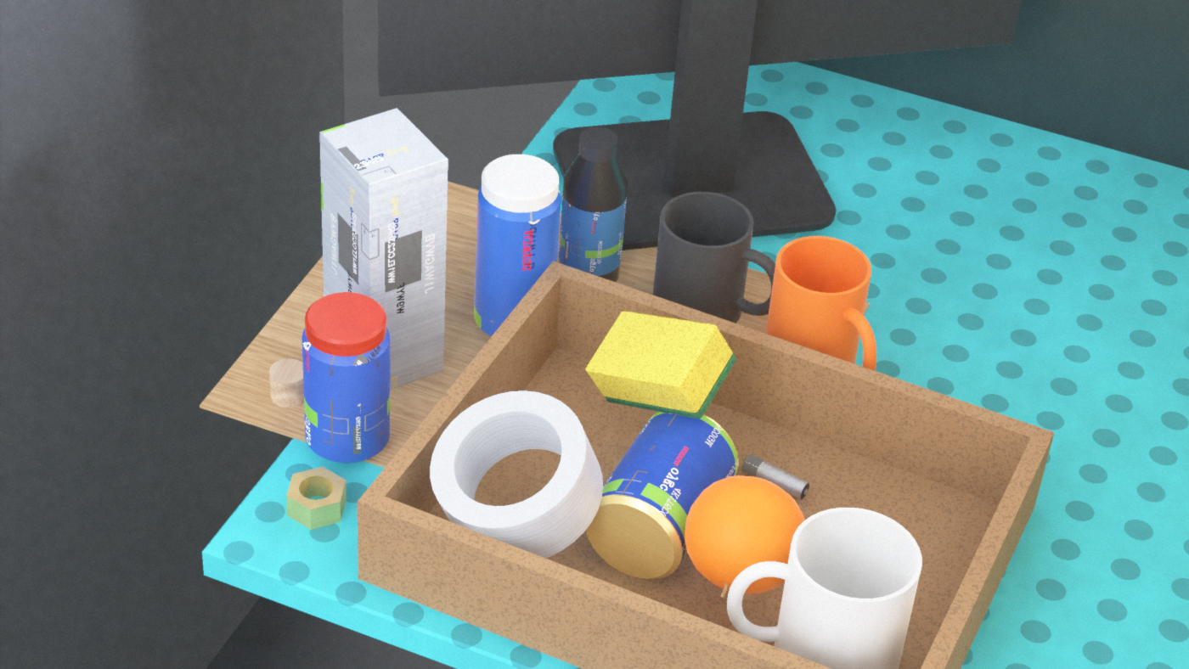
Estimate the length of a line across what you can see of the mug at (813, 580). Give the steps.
True size: about 10.8 cm
Edge pixels: (749, 566), (913, 603)
Size in pixels = sqrt((913 - 749)^2 + (603 - 566)^2) = 168 px
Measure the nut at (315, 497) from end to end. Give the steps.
True size: about 4.2 cm
Edge pixels: (286, 499), (346, 496)
Size in pixels = sqrt((346 - 286)^2 + (499 - 496)^2) = 60 px
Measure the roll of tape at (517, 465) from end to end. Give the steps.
True size: about 11.8 cm
Edge pixels: (441, 436), (601, 497)
Size in pixels = sqrt((601 - 441)^2 + (497 - 436)^2) = 171 px
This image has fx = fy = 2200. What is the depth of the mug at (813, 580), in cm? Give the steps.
Depth = focal length * true size / size in pixels = 2200 * 10.8 / 168 = 141.4 cm
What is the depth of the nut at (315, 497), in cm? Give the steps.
Depth = focal length * true size / size in pixels = 2200 * 4.2 / 60 = 154.0 cm
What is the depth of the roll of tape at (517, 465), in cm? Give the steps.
Depth = focal length * true size / size in pixels = 2200 * 11.8 / 171 = 151.8 cm
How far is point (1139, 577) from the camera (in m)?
1.575
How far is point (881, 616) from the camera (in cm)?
140.1
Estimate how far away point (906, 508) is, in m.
1.607
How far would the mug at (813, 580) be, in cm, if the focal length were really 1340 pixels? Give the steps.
Depth = focal length * true size / size in pixels = 1340 * 10.8 / 168 = 86.1 cm
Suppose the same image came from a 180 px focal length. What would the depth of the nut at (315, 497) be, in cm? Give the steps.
Depth = focal length * true size / size in pixels = 180 * 4.2 / 60 = 12.6 cm
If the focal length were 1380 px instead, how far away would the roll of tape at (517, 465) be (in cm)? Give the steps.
Depth = focal length * true size / size in pixels = 1380 * 11.8 / 171 = 95.2 cm
